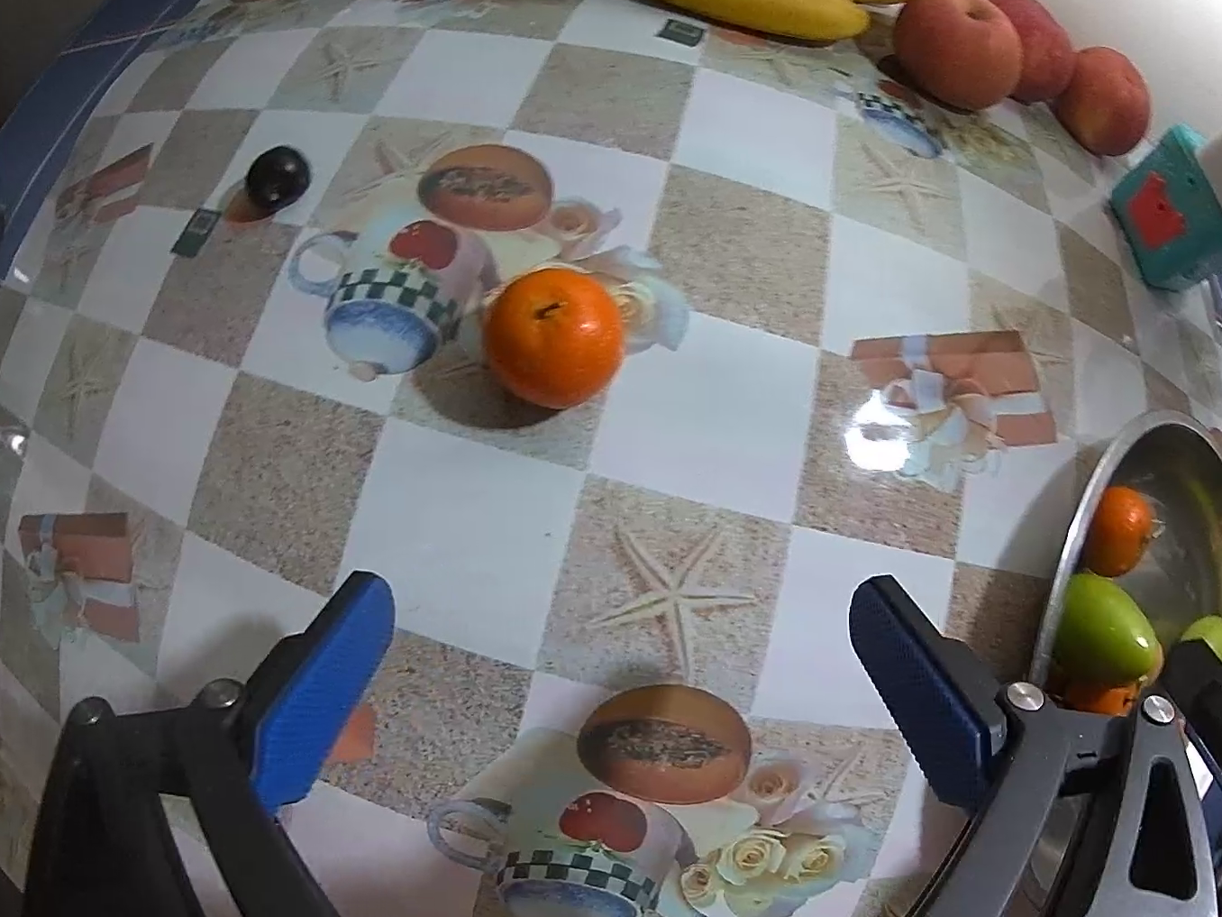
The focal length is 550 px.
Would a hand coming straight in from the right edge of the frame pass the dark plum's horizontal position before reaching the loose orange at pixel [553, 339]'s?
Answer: no
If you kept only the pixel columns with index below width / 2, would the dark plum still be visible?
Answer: yes
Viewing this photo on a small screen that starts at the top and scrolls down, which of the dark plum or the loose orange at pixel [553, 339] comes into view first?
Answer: the dark plum
